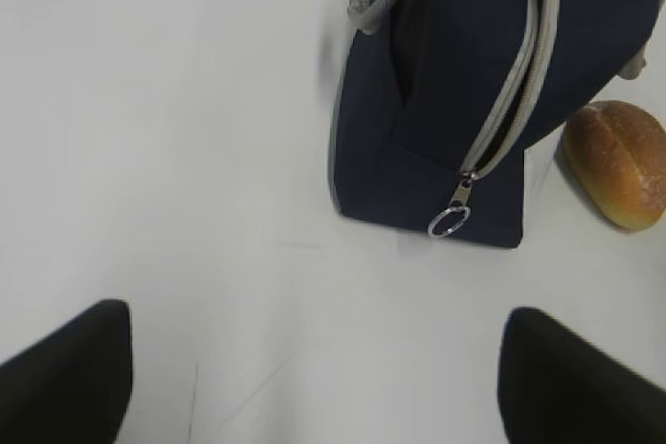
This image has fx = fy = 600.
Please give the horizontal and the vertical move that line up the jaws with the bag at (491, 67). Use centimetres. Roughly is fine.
9 right; 3 up
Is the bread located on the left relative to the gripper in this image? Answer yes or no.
no
